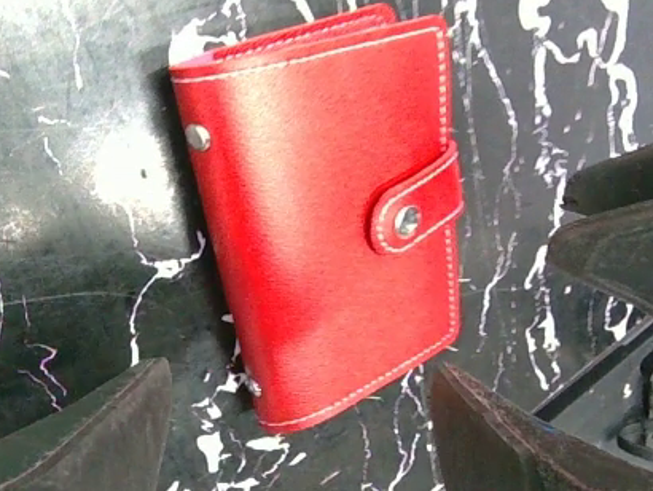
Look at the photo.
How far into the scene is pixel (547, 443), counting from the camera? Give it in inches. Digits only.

3.7

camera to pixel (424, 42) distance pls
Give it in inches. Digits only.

6.8

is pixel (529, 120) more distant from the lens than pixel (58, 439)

Yes

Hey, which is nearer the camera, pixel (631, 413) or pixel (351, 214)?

pixel (351, 214)

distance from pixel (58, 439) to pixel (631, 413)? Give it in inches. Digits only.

14.4

